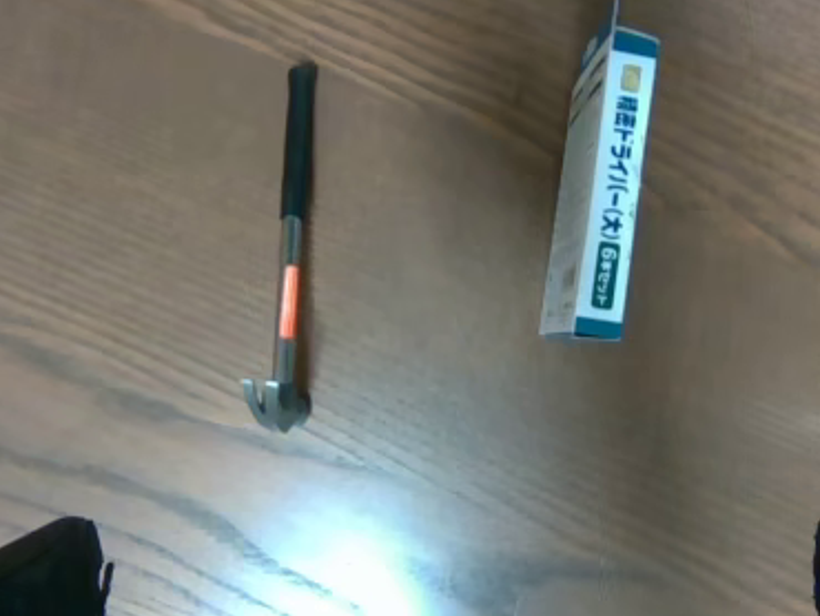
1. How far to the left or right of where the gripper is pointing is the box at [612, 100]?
Right by 6.4 centimetres
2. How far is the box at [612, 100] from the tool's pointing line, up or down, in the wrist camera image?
Up by 1.0 centimetres
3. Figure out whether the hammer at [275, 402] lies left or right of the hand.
Left
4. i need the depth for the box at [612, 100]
Around 30.7 centimetres
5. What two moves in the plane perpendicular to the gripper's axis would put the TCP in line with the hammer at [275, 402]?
Left by 8.3 centimetres and down by 11.4 centimetres
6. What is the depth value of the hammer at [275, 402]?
Around 32.2 centimetres
